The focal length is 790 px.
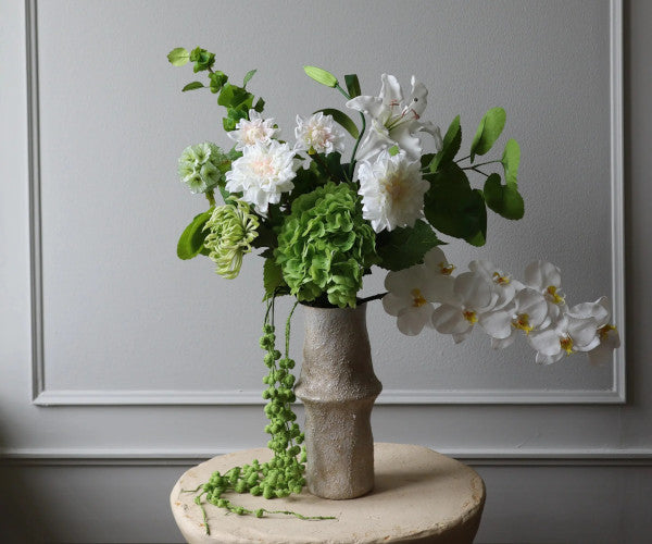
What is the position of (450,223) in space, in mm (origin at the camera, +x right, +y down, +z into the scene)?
(206, -80, 1306)

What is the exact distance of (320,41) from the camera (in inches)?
74.0

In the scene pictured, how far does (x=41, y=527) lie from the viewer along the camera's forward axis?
2014 mm

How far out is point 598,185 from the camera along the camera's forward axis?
1.88 m

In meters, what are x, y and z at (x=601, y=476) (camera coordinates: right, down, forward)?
(0.67, 0.50, 1.93)

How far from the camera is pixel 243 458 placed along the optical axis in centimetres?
157

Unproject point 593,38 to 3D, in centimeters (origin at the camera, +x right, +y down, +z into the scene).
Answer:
(63, -55, 185)

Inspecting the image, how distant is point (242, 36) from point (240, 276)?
1.89 feet

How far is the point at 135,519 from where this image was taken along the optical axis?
1.99 meters

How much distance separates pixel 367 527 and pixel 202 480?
0.36 m

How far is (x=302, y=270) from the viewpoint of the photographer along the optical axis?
1.19 meters

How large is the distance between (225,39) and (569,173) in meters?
0.88

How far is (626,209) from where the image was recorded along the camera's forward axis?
73.9 inches

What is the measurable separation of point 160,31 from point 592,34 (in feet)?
3.36

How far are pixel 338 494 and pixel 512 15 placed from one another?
3.86 ft

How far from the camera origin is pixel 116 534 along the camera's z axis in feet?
6.55

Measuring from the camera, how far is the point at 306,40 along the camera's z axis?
6.17ft

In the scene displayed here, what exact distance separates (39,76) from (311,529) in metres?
1.30
